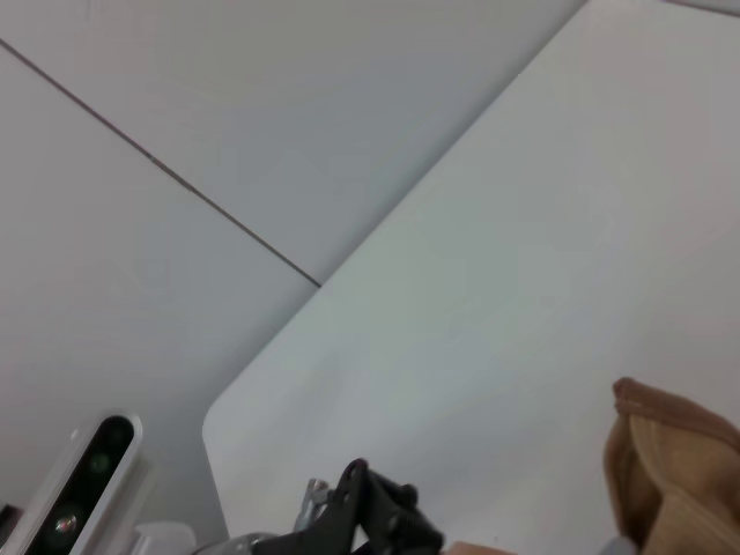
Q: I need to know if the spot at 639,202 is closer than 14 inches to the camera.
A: Nope.
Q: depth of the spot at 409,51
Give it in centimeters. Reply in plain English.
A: The spot at 409,51 sits 65.5 centimeters from the camera.
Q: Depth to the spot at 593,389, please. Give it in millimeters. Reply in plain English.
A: The spot at 593,389 sits 453 millimeters from the camera.
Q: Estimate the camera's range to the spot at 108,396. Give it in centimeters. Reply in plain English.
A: Along the camera's viewing axis, the spot at 108,396 is 71.3 centimeters out.
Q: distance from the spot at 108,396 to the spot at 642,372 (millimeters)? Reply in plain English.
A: The actual distance between the spot at 108,396 and the spot at 642,372 is close to 520 millimeters.
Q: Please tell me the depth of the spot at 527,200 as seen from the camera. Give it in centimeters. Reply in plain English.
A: In camera coordinates, the spot at 527,200 has a depth of 59.0 centimeters.
